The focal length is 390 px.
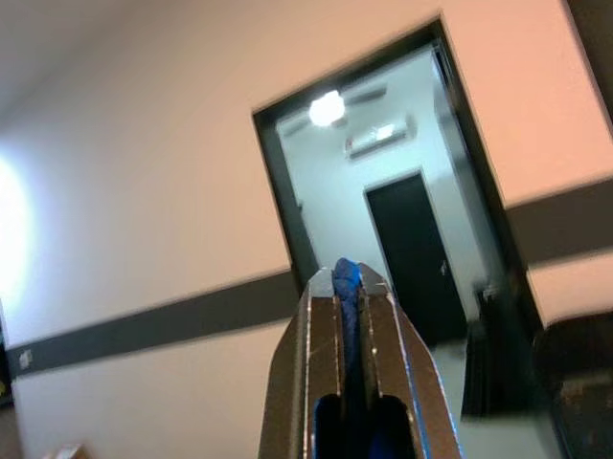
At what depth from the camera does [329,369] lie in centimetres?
6.7

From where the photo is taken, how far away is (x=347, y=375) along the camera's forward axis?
2.79 inches

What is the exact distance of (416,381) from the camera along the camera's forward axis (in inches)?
2.62

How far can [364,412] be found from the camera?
6.7 cm

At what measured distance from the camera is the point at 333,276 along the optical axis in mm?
91

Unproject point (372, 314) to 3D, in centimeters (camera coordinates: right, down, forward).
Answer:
(1.2, 1.7, 7.8)

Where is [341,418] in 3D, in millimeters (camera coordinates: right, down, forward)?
(5, 32, 65)

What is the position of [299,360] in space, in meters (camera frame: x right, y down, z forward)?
(-0.002, 0.023, 0.069)

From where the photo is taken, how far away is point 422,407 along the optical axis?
2.46 inches

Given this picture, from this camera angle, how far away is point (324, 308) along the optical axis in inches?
3.09

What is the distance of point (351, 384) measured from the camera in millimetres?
71

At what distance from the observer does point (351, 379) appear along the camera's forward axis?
0.233 ft
